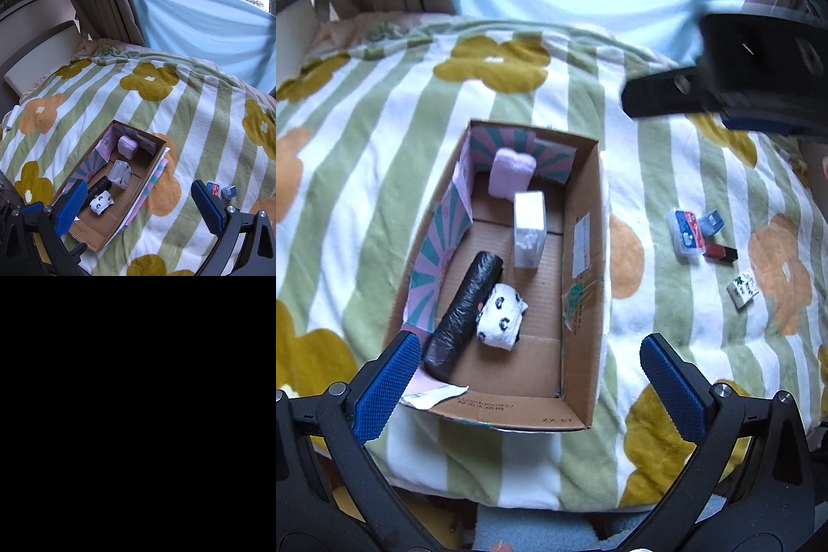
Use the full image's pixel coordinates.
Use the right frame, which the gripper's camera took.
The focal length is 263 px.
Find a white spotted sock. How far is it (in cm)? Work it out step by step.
Pixel: (501, 316)
Opposite edges: (492, 346), (511, 286)
Apparent span = √((511 - 492)² + (346 - 286)²) = 63 px
True span ≈ 6.7 cm
Depth = focal length × true span / apparent span = 263 × 6.7 / 63 = 28.0 cm
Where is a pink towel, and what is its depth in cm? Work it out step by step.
Pixel: (510, 179)
Opposite edges: (490, 169), (529, 181)
Apparent span = √((529 - 490)² + (181 - 169)²) = 41 px
True span ≈ 5.0 cm
Depth = focal length × true span / apparent span = 263 × 5.0 / 41 = 32.1 cm
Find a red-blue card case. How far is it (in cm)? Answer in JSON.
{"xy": [686, 232], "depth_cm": 35.1}
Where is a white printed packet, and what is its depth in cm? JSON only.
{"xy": [743, 290], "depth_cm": 32.9}
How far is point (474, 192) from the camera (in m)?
0.344
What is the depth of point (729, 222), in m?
0.393
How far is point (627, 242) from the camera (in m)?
0.351
